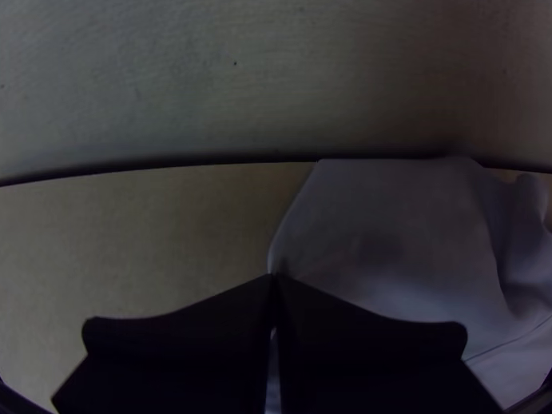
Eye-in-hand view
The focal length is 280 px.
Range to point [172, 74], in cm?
11.0 cm
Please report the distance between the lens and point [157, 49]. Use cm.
9.6 cm
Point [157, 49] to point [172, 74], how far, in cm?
1.6 cm
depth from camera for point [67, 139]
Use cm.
13.8 cm
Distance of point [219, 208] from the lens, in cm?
13.4 cm
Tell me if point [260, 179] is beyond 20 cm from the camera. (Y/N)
N
